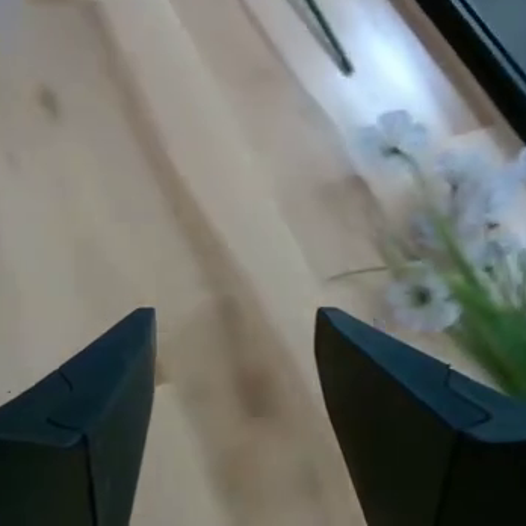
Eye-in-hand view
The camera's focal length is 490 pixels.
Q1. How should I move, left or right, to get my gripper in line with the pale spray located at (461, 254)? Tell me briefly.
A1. Right!

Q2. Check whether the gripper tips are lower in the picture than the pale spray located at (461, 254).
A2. Yes.

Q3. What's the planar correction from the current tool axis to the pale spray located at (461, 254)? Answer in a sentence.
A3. You'd move 120 millimeters to the right and 33 millimeters down.

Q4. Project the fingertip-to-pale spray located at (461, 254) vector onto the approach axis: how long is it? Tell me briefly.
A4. Still 134 millimeters.

